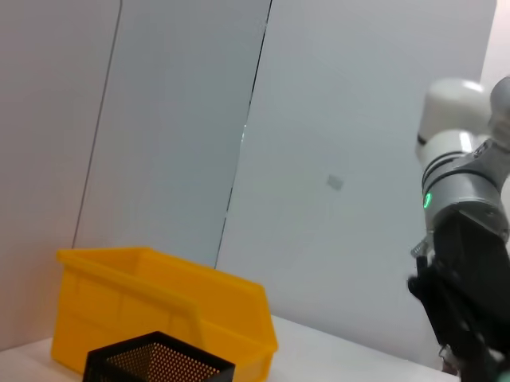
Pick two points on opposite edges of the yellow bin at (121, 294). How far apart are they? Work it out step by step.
Physical size ≈ 22.9 cm
Opposite edges: (59, 307), (270, 319)
Apparent size = √((270 − 59)² + (319 − 307)²) = 211 px
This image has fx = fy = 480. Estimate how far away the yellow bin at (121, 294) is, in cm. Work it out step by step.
Distance = focal length × physical size / apparent size = 480 × 22.9 / 211 = 52.1 cm
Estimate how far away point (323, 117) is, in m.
0.917
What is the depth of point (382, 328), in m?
0.865
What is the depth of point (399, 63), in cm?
87.6
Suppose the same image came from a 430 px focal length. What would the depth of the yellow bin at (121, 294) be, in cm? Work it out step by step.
Distance = focal length × physical size / apparent size = 430 × 22.9 / 211 = 46.7 cm
